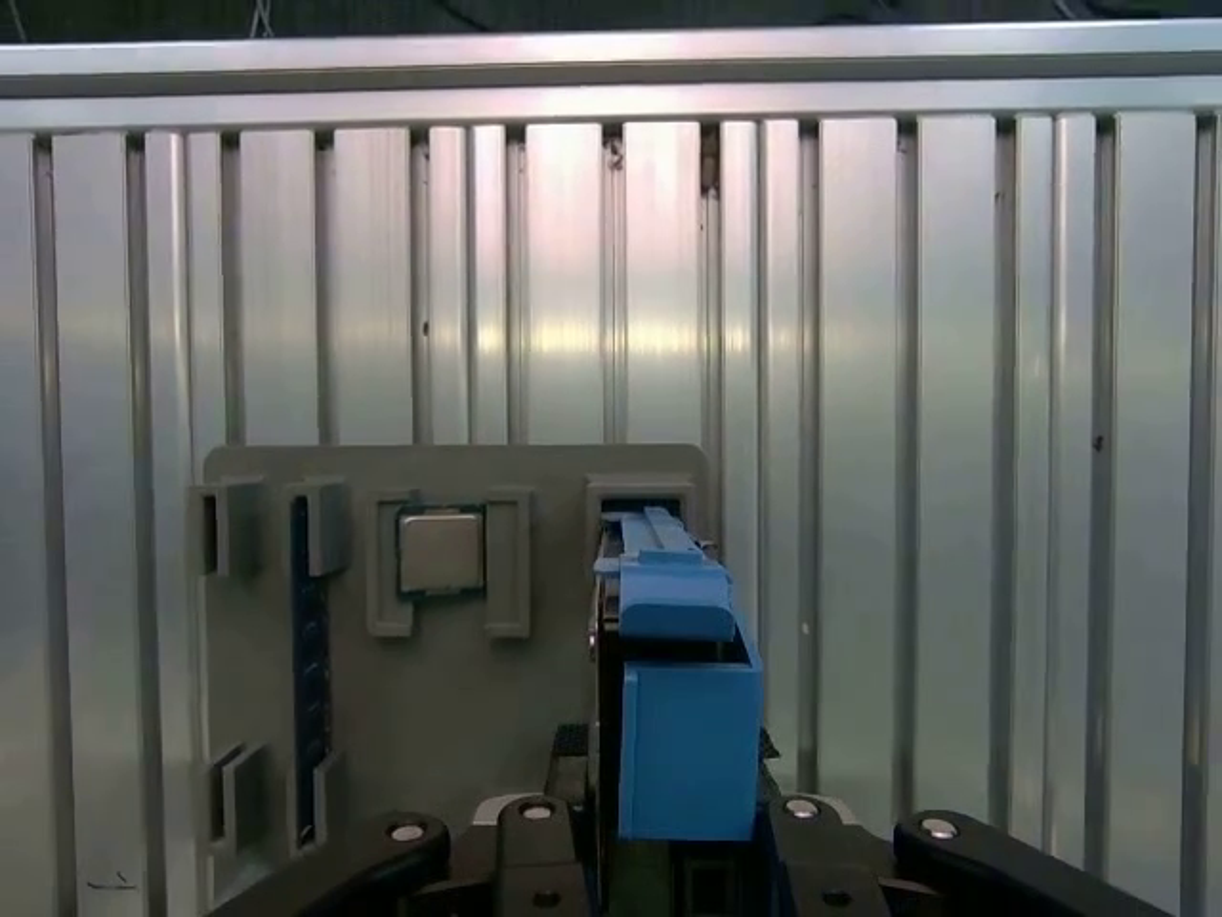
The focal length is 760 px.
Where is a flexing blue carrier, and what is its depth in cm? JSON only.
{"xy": [690, 749], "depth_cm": 11.4}
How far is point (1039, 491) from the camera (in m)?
0.31
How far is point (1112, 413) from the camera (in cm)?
30.9
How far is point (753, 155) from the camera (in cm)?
30.9
